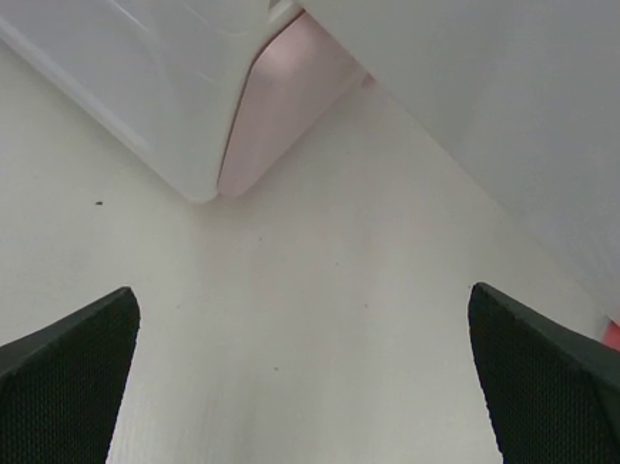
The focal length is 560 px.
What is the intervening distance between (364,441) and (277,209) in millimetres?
227

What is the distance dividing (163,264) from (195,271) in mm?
30

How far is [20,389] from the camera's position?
3.74 inches

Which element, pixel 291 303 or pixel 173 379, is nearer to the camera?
pixel 173 379

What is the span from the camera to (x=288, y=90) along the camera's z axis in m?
0.302

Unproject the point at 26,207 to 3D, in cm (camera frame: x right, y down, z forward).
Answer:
(-24.9, -2.2, 48.6)

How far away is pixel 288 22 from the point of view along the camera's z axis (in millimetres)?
273

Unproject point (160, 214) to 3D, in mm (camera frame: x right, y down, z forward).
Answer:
(-138, -16, 514)

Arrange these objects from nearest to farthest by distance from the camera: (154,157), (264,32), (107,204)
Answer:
(264,32) → (154,157) → (107,204)

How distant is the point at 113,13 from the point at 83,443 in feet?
0.794

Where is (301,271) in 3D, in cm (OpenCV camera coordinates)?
(-0.8, 3.7, 53.1)

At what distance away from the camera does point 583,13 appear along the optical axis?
17.5 centimetres

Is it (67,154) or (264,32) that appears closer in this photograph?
(264,32)

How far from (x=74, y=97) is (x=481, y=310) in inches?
15.31

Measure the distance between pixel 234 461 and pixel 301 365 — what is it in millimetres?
98

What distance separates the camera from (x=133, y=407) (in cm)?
45.6

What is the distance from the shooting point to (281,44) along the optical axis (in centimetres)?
27.4

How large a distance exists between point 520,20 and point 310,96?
0.594 feet

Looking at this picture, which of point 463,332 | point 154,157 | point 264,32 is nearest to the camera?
point 264,32

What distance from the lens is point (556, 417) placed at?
90mm

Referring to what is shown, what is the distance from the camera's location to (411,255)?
0.566 meters

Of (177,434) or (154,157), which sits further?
(177,434)

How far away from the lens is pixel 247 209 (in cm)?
53.7
